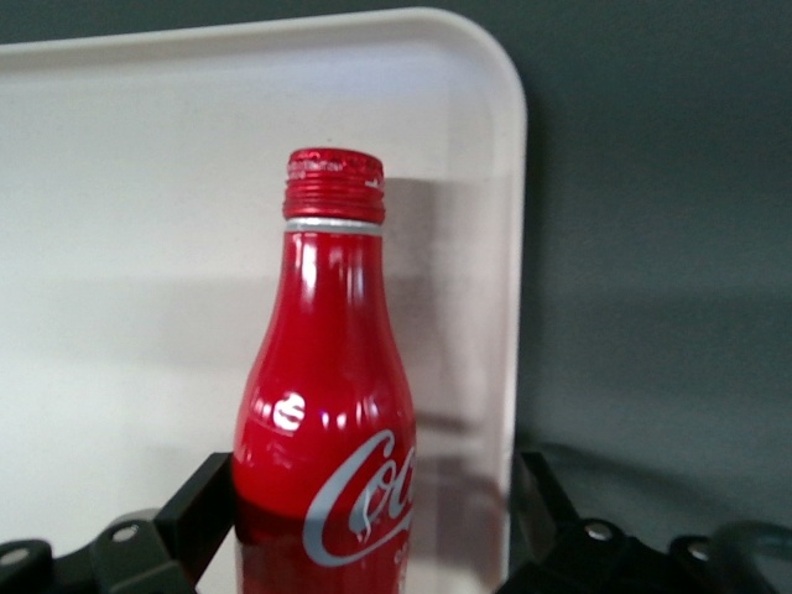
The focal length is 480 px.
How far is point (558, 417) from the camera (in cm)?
16.3
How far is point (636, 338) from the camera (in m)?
0.157
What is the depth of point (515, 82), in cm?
15.5
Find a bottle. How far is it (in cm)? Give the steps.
Pixel: (323, 467)
Edge pixels: (251, 371), (402, 371)
Size in the image = 402 − 251 = 151 px
Physical size ≈ 4.1 cm
Depth = focal length × physical size / size in the image = 480 × 4.1 / 151 = 13.0 cm
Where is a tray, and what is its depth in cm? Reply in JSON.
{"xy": [146, 142], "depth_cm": 18.9}
